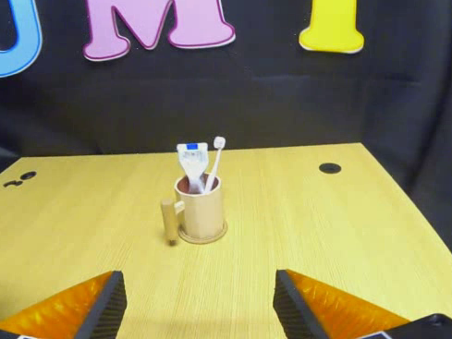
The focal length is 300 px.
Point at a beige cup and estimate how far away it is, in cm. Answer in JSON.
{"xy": [195, 216], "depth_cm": 48.0}
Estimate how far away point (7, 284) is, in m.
0.399
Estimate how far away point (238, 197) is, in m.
0.602
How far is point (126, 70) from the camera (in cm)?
70.3
